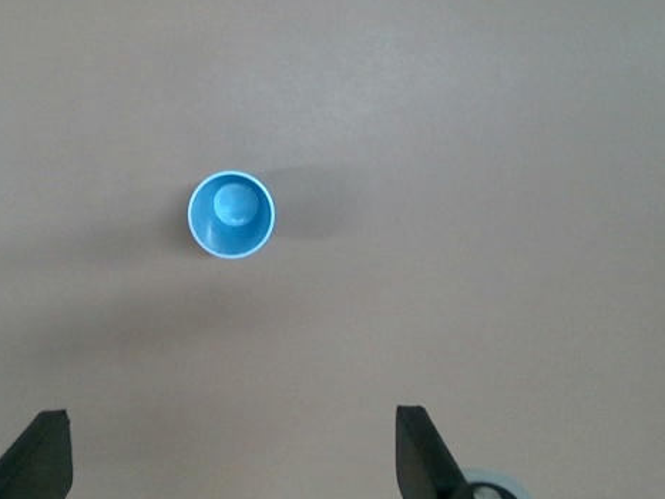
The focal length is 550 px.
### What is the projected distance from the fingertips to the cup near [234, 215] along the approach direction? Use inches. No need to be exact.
17 inches

